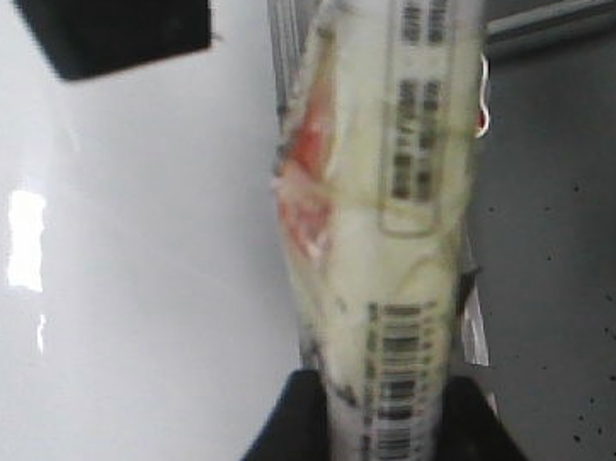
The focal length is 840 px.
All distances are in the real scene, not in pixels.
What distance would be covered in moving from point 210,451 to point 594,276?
74.4cm

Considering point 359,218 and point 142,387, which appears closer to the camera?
point 359,218

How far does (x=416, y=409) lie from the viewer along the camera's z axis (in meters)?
0.105

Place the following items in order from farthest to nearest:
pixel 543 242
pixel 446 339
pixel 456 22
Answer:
pixel 543 242, pixel 446 339, pixel 456 22

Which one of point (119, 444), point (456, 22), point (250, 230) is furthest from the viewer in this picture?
point (250, 230)

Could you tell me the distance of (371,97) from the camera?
86 mm

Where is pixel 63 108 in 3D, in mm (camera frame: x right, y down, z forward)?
(-71, -36, 253)

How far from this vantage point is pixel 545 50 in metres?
1.001

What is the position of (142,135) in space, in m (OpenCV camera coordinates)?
(-0.050, -0.029, 0.261)

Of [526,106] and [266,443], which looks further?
[526,106]

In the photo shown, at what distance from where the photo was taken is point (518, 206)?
3.005 feet

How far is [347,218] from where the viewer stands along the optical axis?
0.094 metres

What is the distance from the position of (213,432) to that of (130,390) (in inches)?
1.04

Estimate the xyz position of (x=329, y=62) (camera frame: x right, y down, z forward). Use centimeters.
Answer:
(0.2, -1.8, 8.9)

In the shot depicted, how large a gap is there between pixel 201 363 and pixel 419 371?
15.4 cm

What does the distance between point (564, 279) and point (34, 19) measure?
0.842m

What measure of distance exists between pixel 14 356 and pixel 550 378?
73.9 cm

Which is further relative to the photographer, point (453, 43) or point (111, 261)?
point (111, 261)

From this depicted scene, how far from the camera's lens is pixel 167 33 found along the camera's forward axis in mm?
136

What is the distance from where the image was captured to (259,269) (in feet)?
0.870

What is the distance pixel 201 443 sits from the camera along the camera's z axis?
0.241m

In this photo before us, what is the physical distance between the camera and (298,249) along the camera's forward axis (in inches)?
4.30

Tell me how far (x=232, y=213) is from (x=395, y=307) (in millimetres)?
174
